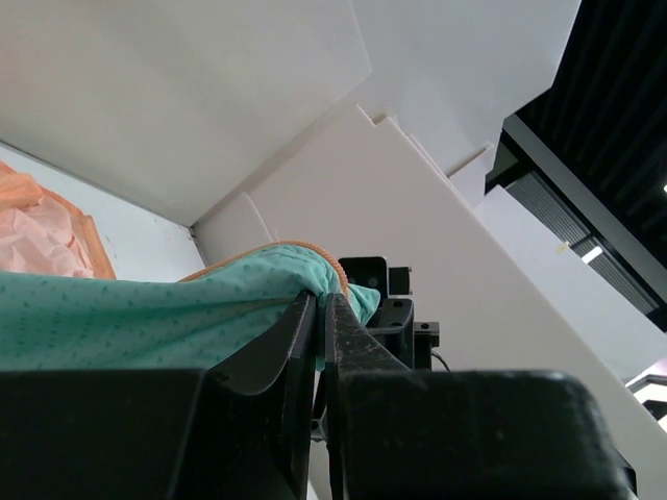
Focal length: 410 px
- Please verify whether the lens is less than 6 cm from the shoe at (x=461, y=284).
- I don't see the shoe anywhere in the frame.
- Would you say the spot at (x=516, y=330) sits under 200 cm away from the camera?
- yes
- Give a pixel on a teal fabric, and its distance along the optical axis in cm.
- (x=157, y=314), 14.9 cm
